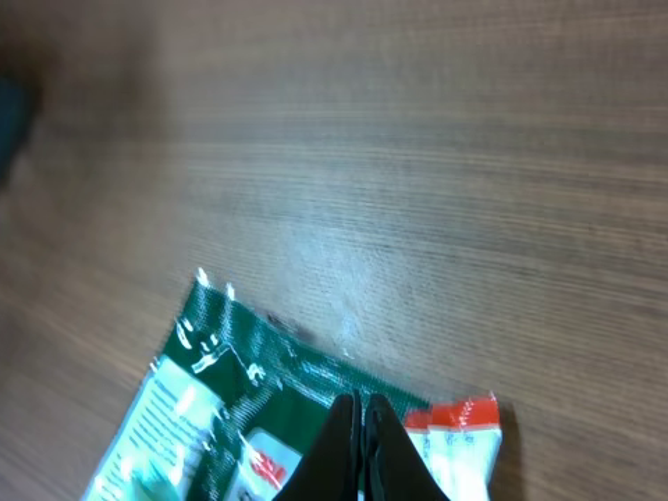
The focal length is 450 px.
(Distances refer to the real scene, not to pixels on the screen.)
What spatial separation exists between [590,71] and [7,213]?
0.395 m

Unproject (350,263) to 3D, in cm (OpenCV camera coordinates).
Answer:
(0.7, 0.6, 19.8)

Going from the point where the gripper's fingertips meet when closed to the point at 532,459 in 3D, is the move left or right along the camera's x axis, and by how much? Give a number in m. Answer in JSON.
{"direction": "right", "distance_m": 0.059}

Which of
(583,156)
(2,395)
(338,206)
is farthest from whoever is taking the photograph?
(2,395)

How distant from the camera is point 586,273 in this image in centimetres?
15.1

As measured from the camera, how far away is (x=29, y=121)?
0.385 m

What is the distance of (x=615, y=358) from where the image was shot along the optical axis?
0.458 ft

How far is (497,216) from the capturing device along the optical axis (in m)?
0.172

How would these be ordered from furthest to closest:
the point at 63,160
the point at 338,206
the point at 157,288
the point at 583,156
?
the point at 63,160, the point at 157,288, the point at 338,206, the point at 583,156

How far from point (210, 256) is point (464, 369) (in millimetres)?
141

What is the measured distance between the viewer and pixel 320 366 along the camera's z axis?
0.601 feet

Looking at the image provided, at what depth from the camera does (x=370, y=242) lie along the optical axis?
0.196 metres

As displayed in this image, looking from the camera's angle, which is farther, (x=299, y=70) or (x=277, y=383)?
(x=299, y=70)

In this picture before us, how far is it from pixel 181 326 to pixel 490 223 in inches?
5.99

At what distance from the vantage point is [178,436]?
0.642 ft

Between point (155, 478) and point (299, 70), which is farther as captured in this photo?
point (299, 70)

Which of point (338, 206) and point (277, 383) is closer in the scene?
point (277, 383)

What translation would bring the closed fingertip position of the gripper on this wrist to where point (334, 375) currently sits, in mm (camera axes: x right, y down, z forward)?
(-5, 15, 85)

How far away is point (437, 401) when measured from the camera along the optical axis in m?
0.162

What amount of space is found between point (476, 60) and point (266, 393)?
0.171 metres

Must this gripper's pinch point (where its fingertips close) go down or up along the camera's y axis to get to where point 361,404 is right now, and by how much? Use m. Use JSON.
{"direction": "down", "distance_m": 0.023}

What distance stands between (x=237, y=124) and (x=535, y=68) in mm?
160

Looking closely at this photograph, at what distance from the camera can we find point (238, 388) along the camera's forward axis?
7.63 inches

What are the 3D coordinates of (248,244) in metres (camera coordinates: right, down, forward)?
(-0.042, -0.003, 0.229)

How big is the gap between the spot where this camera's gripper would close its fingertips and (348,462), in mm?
30

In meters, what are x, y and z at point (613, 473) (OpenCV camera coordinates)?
(0.085, 0.068, 0.131)

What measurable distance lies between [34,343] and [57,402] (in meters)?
0.049
